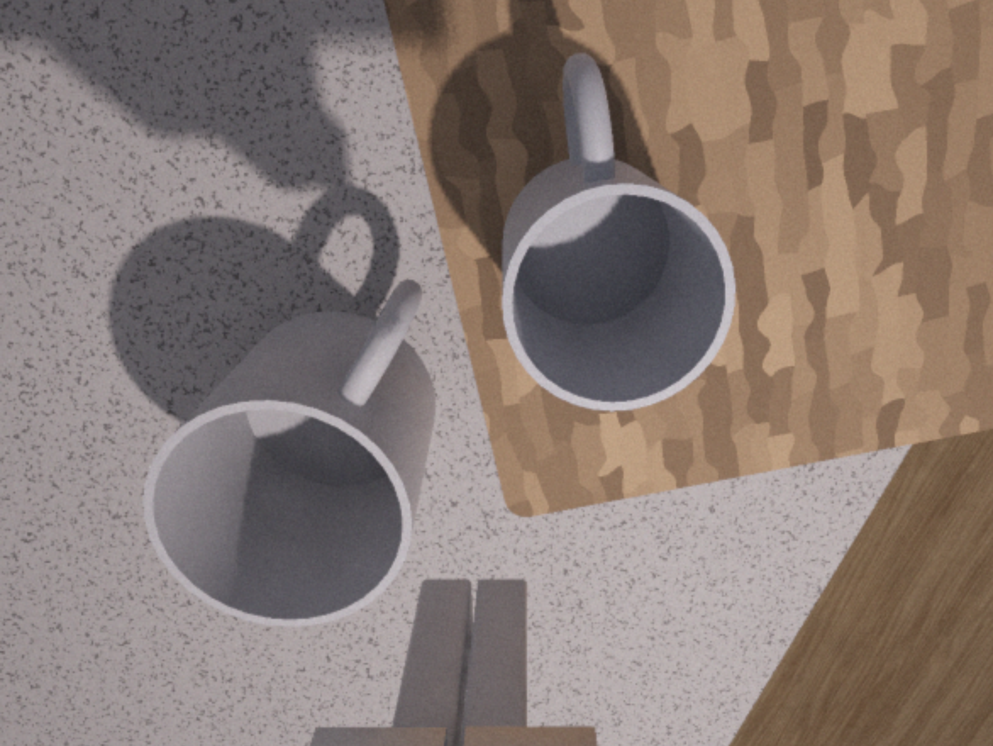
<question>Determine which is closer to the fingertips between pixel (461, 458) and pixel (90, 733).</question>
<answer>Pixel (461, 458).</answer>
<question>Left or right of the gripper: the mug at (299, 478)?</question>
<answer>Left.</answer>
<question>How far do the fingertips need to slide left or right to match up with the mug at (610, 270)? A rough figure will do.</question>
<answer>Right: 46 millimeters.</answer>
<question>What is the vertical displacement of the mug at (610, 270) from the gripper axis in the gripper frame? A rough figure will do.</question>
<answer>Up: 31 millimeters.</answer>
